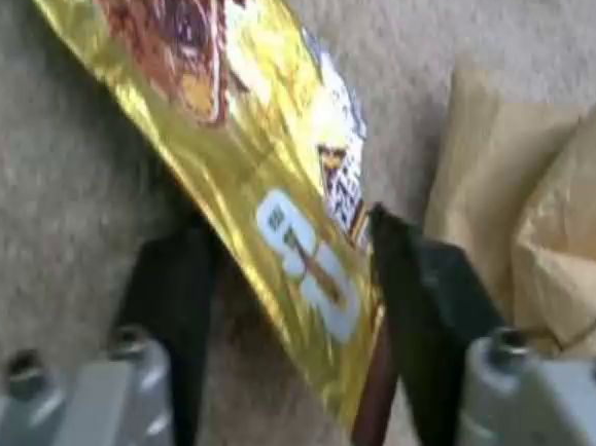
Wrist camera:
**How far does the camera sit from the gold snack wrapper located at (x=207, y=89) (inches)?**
It's 4.5 inches away.

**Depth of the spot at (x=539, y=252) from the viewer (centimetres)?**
I'd say 15.2 centimetres.

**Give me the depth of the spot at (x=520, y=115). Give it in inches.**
The camera is 6.6 inches from the spot at (x=520, y=115).

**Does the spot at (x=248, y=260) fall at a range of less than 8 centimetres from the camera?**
No

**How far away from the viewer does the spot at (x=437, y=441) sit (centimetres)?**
Its depth is about 9.4 centimetres.

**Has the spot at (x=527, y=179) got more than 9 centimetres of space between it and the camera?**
Yes

